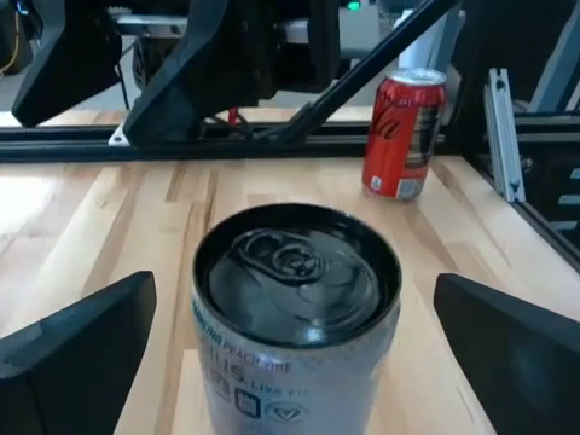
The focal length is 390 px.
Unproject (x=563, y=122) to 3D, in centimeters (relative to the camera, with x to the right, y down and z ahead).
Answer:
(37.8, -13.1, 56.8)

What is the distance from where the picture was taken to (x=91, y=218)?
37.6 centimetres

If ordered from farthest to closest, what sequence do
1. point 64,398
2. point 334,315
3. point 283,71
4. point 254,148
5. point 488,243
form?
point 254,148 → point 488,243 → point 283,71 → point 334,315 → point 64,398

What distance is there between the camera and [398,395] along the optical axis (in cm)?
24.1

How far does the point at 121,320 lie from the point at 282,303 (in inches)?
1.79

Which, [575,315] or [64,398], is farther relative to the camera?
[575,315]

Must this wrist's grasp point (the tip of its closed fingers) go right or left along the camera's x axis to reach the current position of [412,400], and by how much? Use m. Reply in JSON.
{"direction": "right", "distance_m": 0.071}

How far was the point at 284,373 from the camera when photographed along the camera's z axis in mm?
104

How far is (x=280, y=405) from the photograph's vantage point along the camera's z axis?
0.361 feet

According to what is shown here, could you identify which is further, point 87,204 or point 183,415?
point 87,204

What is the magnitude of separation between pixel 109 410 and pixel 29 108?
166mm

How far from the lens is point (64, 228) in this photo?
36.0cm

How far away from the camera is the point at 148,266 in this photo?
32.4 cm

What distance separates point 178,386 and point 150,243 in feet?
0.493

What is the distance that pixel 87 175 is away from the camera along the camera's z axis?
44.3cm

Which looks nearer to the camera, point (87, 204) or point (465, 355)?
point (465, 355)

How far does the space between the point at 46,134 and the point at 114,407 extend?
53.0 cm

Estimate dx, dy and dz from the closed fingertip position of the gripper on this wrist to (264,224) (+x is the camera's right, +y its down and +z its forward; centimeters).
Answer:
(-1.1, -1.8, 2.7)

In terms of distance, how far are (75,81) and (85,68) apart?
11 millimetres

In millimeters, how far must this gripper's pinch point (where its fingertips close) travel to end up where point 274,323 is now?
11

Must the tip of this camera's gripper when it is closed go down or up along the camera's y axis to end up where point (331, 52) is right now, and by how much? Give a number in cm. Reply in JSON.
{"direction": "up", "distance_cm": 9.9}

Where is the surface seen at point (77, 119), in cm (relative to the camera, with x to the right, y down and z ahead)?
(-32.1, -14.9, 56.8)

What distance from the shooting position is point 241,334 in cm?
10.4

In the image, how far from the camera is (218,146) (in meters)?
0.484

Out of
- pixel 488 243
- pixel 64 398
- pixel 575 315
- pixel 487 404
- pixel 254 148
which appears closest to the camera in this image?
pixel 64 398

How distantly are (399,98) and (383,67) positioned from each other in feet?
0.333

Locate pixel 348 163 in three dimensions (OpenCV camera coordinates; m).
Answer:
(0.071, -0.066, 0.491)
